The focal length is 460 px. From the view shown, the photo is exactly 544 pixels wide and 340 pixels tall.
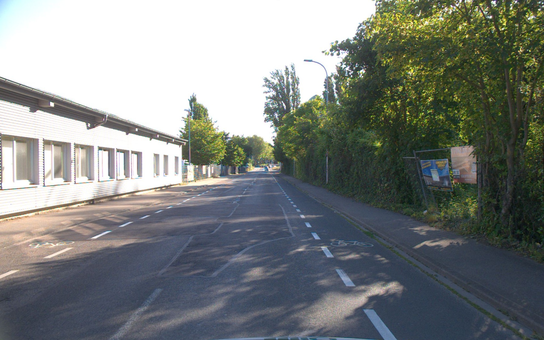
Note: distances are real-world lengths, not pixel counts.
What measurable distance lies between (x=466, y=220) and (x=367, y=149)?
32.6ft

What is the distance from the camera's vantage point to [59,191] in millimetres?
16344

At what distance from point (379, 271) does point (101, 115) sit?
15583 millimetres

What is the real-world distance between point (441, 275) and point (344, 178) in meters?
18.8

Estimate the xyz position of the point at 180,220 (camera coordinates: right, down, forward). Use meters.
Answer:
(-2.91, 1.53, 13.80)

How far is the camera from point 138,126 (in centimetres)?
2477

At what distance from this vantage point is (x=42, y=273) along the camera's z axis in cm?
710

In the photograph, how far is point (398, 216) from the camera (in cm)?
1401

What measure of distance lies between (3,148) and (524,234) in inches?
519

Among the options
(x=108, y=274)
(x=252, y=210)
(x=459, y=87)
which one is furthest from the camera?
(x=252, y=210)

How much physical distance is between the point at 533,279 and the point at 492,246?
8.45 feet

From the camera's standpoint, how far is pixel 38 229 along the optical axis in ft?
39.7

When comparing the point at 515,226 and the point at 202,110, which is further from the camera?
the point at 202,110

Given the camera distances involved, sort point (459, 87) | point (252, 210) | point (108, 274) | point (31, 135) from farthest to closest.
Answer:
point (252, 210) → point (31, 135) → point (459, 87) → point (108, 274)

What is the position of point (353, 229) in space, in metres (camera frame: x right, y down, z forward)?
(2.02, 1.55, 12.02)

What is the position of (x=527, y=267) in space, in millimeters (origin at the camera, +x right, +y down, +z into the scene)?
(3827, 1453, 6986)

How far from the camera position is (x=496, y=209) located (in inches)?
363

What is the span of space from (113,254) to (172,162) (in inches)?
1098

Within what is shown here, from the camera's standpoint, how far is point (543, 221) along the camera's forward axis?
7641mm

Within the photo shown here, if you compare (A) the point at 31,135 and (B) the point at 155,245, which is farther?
(A) the point at 31,135

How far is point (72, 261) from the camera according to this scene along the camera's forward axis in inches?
314

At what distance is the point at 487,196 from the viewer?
31.4ft
